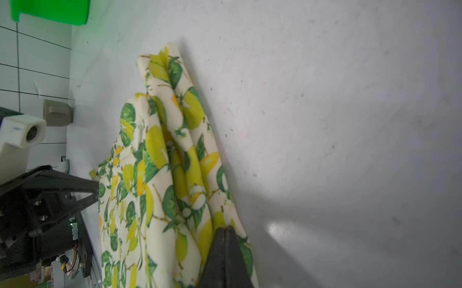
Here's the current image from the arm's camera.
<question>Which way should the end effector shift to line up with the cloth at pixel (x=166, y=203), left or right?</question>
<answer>Easy: left.</answer>
